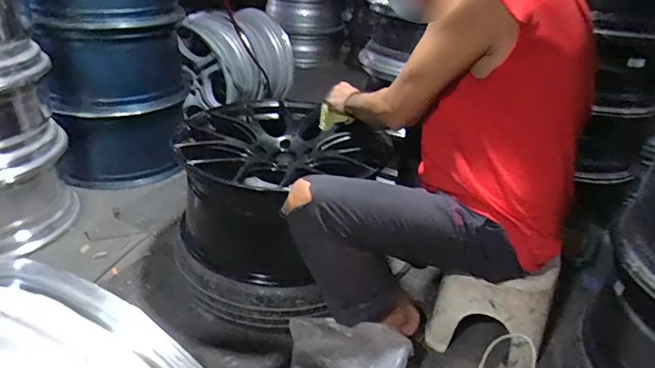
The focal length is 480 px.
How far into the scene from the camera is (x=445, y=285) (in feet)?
3.421

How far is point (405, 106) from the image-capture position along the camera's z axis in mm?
892

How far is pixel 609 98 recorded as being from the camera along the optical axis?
1220 mm

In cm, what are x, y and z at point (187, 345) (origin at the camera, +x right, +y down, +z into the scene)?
(-29.5, 33.9, 101.9)

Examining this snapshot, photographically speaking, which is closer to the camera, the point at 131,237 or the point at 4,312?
the point at 4,312

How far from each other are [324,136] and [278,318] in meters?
0.450

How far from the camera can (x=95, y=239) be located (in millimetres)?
1335

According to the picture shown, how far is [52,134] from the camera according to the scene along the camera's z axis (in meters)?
1.322

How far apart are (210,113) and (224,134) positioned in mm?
109

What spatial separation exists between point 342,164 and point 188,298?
503 mm

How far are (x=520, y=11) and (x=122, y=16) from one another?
3.658 feet

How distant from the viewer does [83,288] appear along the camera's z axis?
0.421 metres

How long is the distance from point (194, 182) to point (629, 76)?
42.32 inches

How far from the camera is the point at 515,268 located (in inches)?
35.34

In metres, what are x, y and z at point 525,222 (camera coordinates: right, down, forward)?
(0.344, 0.067, 0.842)

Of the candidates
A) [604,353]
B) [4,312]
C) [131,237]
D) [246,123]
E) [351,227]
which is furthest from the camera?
[131,237]

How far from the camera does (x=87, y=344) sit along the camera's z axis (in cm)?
39.0

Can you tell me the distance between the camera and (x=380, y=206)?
84.8 cm

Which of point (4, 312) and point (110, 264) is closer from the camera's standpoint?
point (4, 312)

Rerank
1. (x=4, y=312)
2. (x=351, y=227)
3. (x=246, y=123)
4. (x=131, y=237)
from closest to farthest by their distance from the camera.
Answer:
(x=4, y=312) → (x=351, y=227) → (x=246, y=123) → (x=131, y=237)

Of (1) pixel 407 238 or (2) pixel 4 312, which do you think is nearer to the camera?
(2) pixel 4 312

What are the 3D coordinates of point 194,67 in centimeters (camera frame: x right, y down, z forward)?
(-48.2, -42.2, 176.0)

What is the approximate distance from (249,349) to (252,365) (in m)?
0.132
